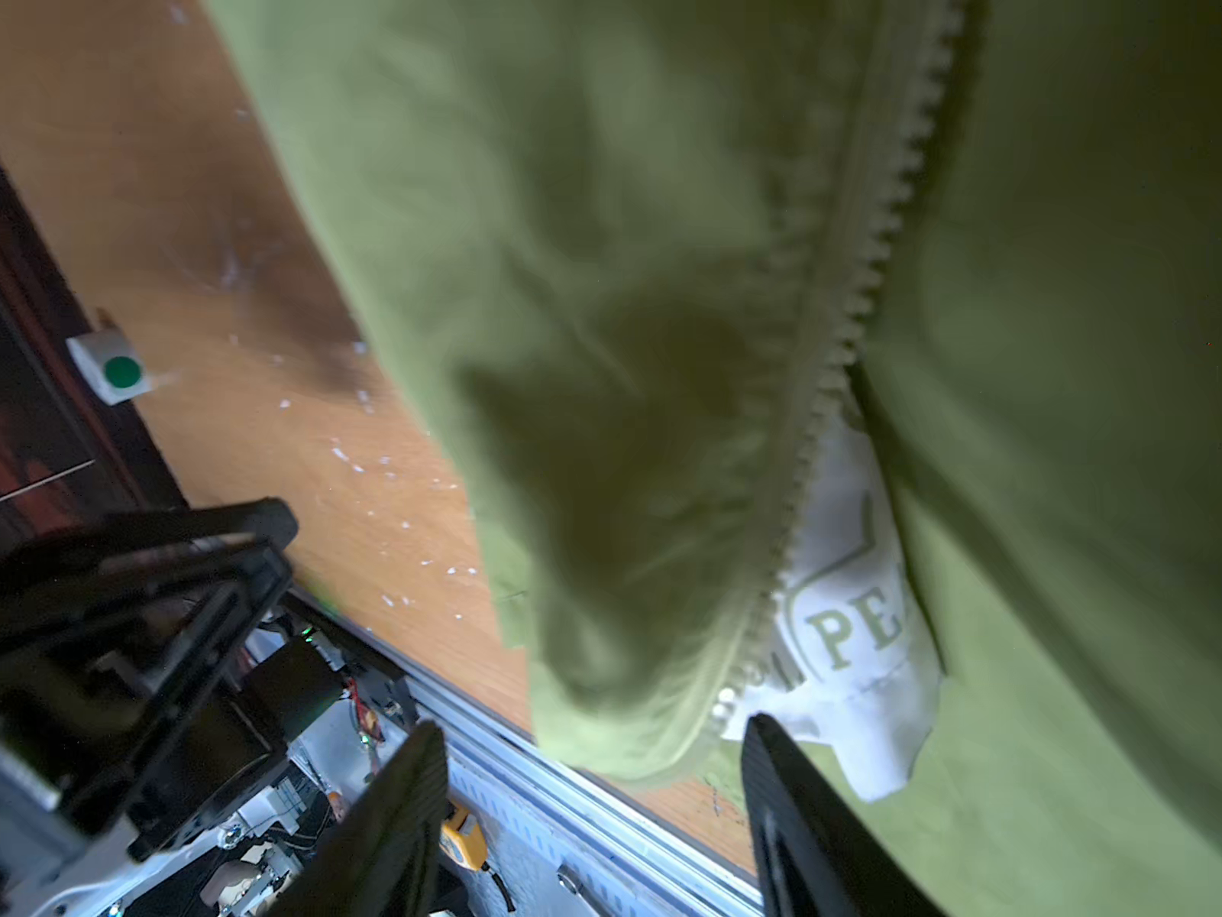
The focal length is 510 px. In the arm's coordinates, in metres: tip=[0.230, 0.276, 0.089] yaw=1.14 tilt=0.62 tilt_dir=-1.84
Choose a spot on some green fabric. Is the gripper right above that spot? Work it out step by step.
Green fabric: at (1070, 517)
Spot straight below the gripper: (725, 528)
Gap right in the picture ~ 0.063 m
Gap up in the picture ~ 0.032 m
Picture right, in the arm's axes = (cos(yaw), sin(yaw)) = (cos(1.14), sin(1.14)) = (0.418, 0.909)
Picture up, in the arm's axes = (-sin(yaw), cos(yaw)) = (-0.909, 0.418)
Move = gap right * picture right + gap up * picture up = 0.063 * (0.418, 0.909) + 0.032 * (-0.909, 0.418) = (-0.003, 0.071) m
Goal = tip + move = (0.230, 0.276) + (-0.003, 0.071) = (0.227, 0.347) m
Length of the move = sqrt((-0.003)**2 + 0.071**2) = 0.071 m
Lined up (within 0.02 m)? 0.071 >= 0.02, so no
